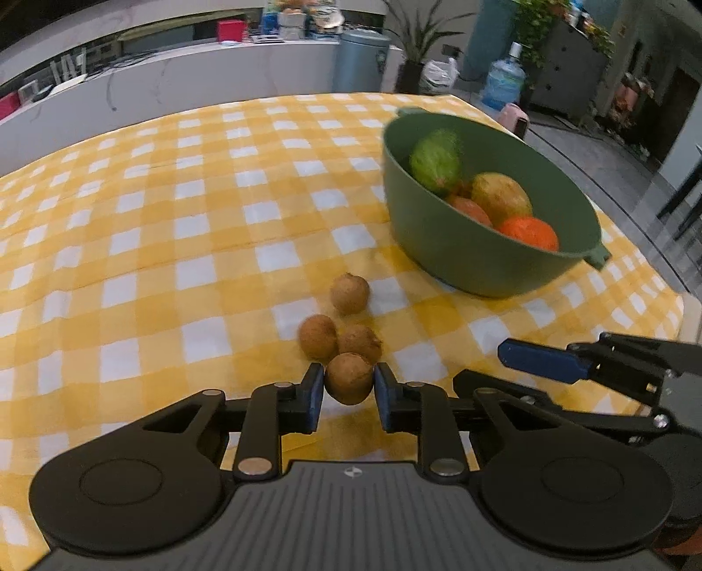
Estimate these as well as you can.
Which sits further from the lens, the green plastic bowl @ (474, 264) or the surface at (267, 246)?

The surface at (267, 246).

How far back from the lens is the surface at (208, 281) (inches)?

Roughly 8.5 inches.

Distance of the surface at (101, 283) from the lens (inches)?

Roughly 7.8 inches.

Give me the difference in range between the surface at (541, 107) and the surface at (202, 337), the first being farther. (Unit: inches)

Roughly 84.4 inches.

